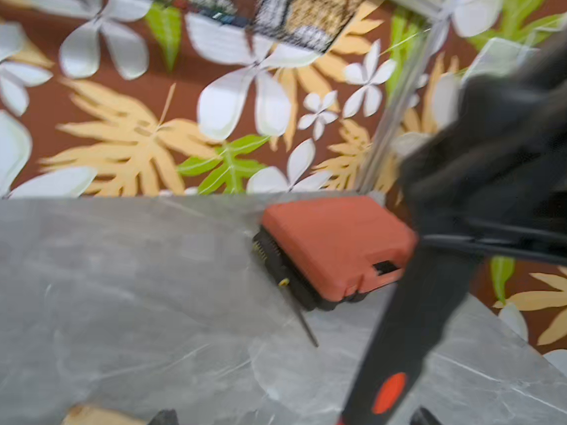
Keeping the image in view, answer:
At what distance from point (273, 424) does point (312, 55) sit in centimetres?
56.1

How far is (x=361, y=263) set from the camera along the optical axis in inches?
18.99

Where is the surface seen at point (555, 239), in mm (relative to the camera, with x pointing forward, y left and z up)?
(86, -71, -7)

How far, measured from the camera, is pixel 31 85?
44.2cm

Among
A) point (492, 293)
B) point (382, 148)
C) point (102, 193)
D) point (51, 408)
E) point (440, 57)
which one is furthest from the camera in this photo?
point (382, 148)

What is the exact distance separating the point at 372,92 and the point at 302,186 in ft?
0.811

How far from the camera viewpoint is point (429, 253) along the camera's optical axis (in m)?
0.099

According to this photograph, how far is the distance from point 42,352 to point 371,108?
72.5 centimetres

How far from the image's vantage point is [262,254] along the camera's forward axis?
1.638 feet

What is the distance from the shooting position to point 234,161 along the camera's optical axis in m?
0.662

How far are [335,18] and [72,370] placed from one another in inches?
24.20

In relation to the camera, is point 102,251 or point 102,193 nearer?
point 102,251

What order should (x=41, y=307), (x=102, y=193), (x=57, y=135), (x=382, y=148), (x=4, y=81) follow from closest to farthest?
(x=41, y=307)
(x=4, y=81)
(x=57, y=135)
(x=102, y=193)
(x=382, y=148)

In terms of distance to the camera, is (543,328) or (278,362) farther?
(543,328)

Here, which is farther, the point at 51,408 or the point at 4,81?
the point at 4,81

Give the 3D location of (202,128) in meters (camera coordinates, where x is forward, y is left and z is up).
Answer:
(0.591, 0.137, 0.133)

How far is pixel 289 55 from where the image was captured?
60.7 cm

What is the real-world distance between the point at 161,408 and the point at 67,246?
242 mm

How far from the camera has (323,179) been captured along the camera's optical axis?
82.6cm

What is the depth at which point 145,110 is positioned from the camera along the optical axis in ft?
1.732

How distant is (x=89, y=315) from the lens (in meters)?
0.355

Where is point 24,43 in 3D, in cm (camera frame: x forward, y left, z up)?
(41.9, 30.5, 18.4)

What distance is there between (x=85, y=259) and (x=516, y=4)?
2.605ft
